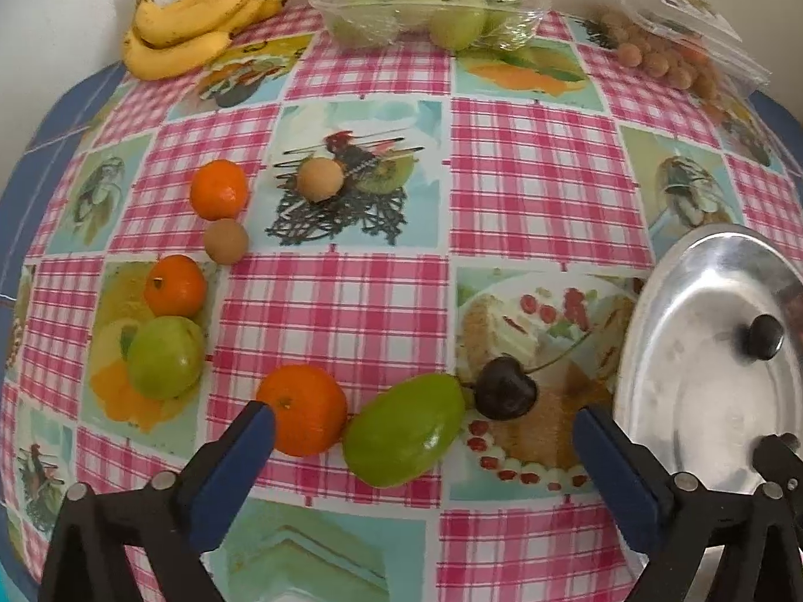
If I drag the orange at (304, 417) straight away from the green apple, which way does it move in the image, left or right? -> right
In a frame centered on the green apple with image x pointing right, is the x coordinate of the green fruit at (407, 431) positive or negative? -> positive
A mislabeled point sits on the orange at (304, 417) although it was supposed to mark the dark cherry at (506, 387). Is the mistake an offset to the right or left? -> left
